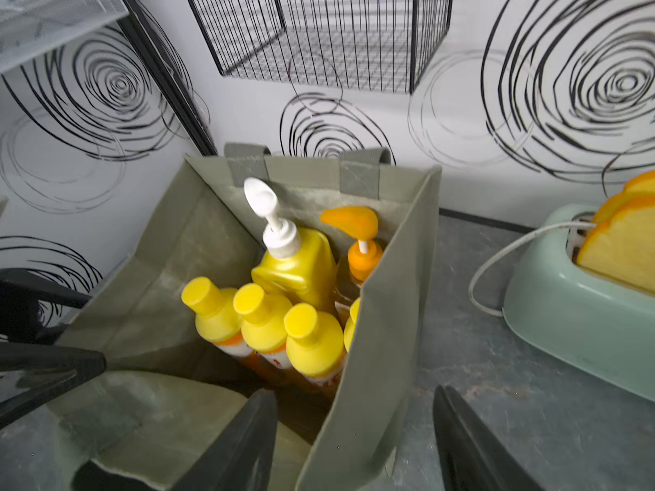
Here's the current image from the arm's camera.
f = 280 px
Operator: If the amber orange-pump bottle at (x=362, y=259) and the mint-green toaster at (x=606, y=332) swapped places, on which side of the mint-green toaster at (x=606, y=332) would the amber orange-pump bottle at (x=362, y=259) then be in the image, right or left?
Robot: right
Operator: Looking at this photo, which side of the mint-green toaster at (x=606, y=332) holds the amber orange-pump bottle at (x=362, y=259), right or left?
Robot: left
